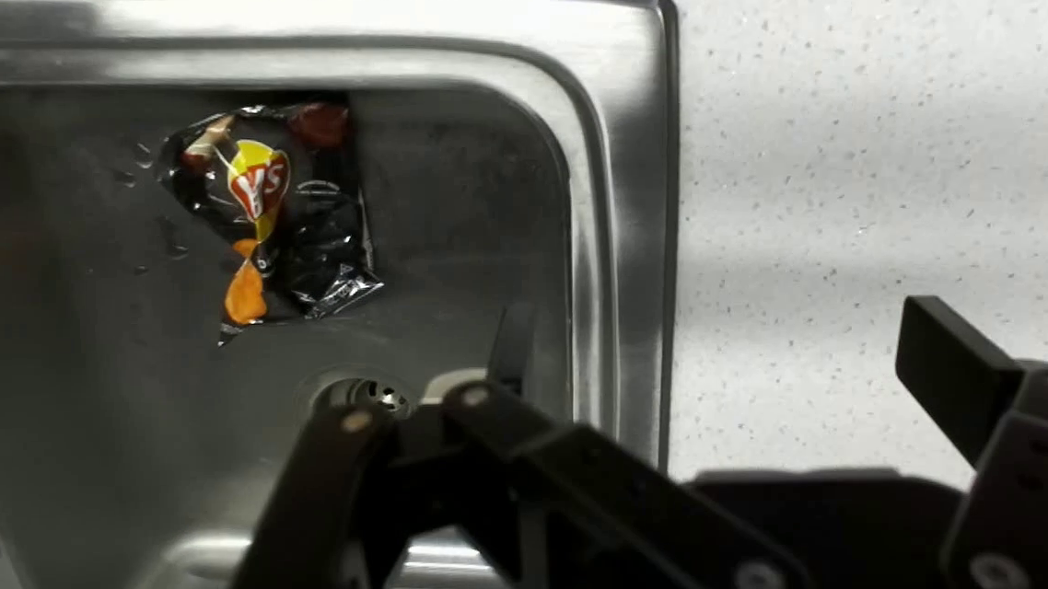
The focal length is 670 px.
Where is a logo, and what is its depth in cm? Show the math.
Pixel: (261, 168)
Edge pixels: (229, 181), (282, 198)
Apparent size = sqrt((282 - 229)^2 + (198 - 181)^2) = 56 px
Real size: about 3.3 cm
Depth = focal length * real size / apparent size = 670 * 3.3 / 56 = 39.5 cm
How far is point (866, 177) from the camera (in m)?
0.299
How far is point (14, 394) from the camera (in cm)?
42.2
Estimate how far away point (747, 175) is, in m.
0.302
